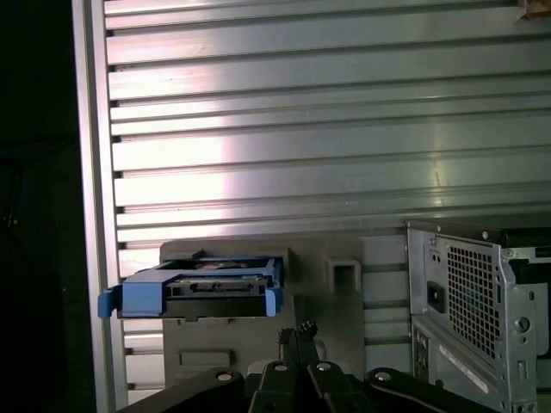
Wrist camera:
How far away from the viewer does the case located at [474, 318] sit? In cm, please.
Approximately 25.5 centimetres.
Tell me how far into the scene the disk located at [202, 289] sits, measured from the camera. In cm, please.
Approximately 22.0 centimetres.
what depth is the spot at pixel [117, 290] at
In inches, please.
Approximately 8.7 inches.
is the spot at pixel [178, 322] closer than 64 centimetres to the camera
Yep.
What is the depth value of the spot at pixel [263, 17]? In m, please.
Approximately 0.367 metres.
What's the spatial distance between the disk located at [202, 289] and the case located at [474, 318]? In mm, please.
Approximately 203 millimetres.
